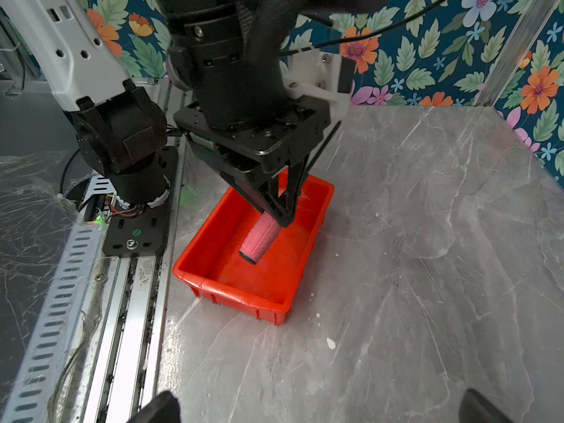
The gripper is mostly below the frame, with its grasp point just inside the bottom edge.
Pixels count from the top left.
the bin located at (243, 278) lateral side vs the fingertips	Left
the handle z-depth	10 in
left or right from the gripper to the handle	Left
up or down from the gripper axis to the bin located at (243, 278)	Down
